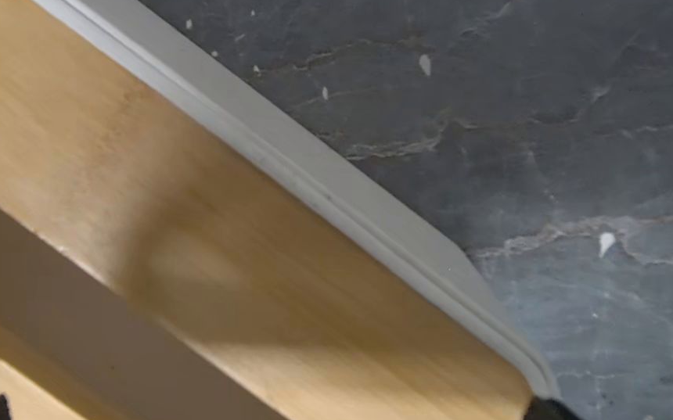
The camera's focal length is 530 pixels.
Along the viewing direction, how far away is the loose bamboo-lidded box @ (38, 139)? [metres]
It's roughly 0.110 m from the lens.

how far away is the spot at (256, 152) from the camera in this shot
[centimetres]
It's about 11.4 cm away.

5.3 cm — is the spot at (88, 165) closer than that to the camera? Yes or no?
No

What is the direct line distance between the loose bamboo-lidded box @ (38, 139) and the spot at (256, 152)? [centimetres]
They're about 4.9 cm apart.

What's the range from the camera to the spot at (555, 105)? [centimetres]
About 17.1 cm from the camera.

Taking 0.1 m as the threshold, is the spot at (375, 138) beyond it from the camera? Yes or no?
Yes

